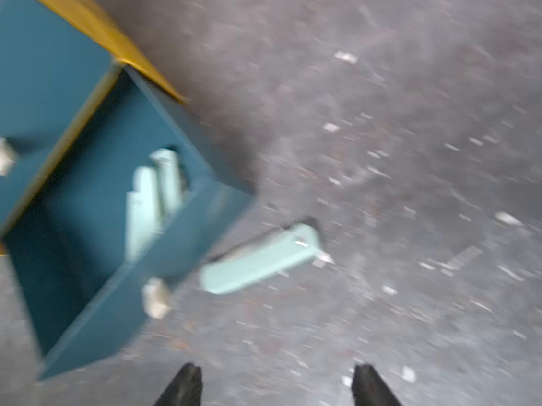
Query: Pick whichever of the teal drawer seen at (30, 70) and the bottom drawer seen at (82, 286) is closer to the fingertips.
Result: the teal drawer
